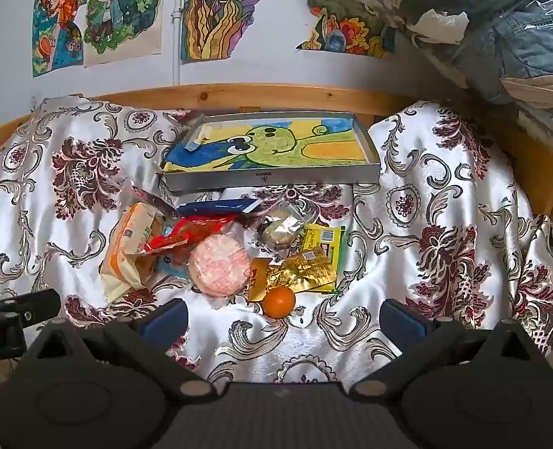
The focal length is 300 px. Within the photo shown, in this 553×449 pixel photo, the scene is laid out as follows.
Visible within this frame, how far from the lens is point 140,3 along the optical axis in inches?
22.09

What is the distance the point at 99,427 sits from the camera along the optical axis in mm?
38

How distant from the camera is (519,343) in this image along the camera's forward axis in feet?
0.195

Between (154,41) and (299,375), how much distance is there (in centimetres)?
78.5

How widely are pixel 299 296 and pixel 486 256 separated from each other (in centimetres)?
22.9

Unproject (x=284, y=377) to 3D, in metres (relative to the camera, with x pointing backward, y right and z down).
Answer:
(-0.254, 0.007, 0.142)

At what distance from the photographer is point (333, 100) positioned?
615 mm

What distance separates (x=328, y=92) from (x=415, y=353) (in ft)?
2.086

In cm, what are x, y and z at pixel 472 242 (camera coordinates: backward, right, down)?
(-27.5, 21.3, 1.9)

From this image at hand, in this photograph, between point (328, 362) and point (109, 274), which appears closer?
point (328, 362)

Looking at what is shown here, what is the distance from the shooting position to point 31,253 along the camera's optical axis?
1.077ft

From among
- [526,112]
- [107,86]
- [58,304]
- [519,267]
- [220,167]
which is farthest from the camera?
[107,86]

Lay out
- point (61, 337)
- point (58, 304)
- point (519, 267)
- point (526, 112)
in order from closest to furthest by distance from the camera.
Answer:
point (61, 337), point (58, 304), point (519, 267), point (526, 112)

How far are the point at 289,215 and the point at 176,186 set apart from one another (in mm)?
204

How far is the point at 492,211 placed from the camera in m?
0.353

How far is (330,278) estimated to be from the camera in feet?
1.127

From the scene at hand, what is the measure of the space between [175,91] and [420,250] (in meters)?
0.607

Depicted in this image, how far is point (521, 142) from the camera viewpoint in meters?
0.407

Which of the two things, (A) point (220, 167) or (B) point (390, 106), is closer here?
(A) point (220, 167)

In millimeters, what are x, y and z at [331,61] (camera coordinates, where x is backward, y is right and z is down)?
(-633, 130, -392)

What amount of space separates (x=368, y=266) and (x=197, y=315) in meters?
0.213

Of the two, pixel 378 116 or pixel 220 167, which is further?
pixel 378 116

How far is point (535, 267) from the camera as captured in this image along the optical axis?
0.708ft
